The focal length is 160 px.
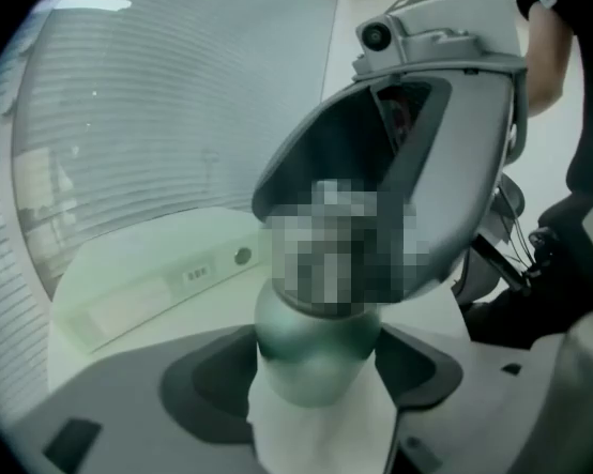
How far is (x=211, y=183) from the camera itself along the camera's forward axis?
0.419m

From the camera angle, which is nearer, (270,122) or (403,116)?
(403,116)

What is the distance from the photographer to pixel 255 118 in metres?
0.458

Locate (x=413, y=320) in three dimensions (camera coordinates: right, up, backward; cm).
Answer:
(13.9, -10.0, -14.9)

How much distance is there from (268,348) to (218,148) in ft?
1.620

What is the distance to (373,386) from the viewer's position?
8.9 cm

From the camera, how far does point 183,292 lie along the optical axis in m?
0.165

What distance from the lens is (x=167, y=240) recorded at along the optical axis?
0.199 metres

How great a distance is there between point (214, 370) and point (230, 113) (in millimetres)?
545

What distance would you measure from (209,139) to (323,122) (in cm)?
40.7

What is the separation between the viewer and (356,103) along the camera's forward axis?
92mm

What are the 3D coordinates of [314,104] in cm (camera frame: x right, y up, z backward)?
(6.9, 65.2, -66.9)

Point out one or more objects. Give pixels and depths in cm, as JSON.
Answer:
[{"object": "travel cup", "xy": [316, 341], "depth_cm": 4.5}]

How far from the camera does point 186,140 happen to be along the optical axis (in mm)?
324

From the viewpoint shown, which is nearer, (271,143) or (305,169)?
(305,169)

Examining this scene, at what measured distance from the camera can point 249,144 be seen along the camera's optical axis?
482mm

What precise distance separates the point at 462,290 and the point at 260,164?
0.834 metres
